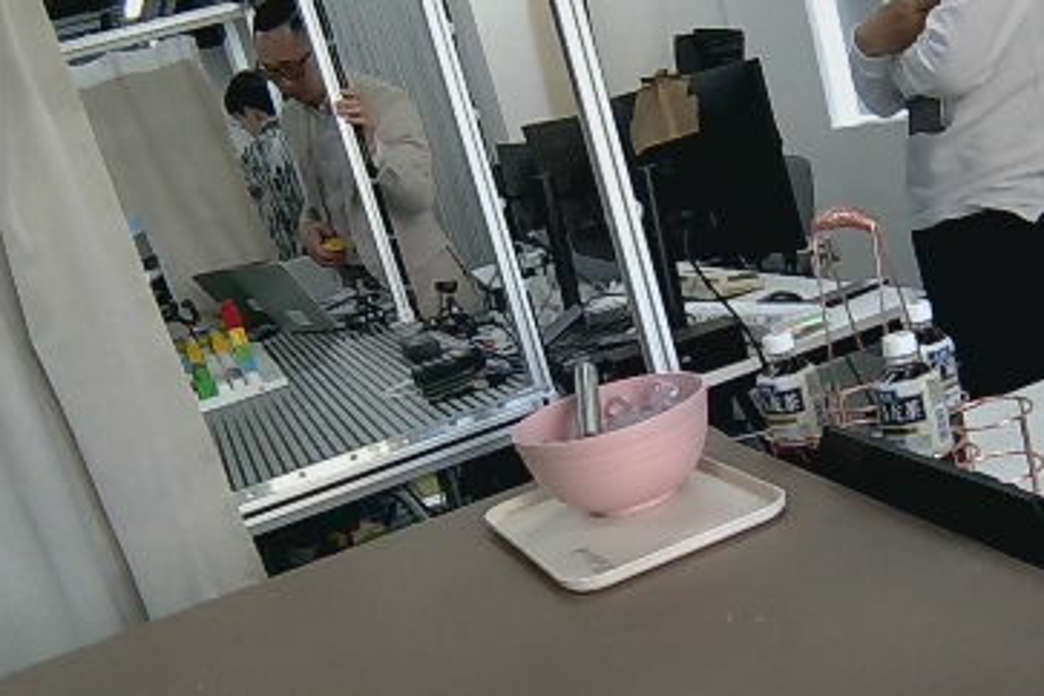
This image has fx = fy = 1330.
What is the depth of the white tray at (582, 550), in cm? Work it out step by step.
Physical size: about 26.5 cm
Edges: (515, 549), (784, 500)
Size in pixels = sqrt((784 - 515)^2 + (549 - 500)^2) = 273 px
Distance = focal length * physical size / size in pixels = 1330 * 26.5 / 273 = 129.1 cm
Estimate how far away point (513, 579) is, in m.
1.21
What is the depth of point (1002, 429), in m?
1.32
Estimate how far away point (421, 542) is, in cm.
139.4
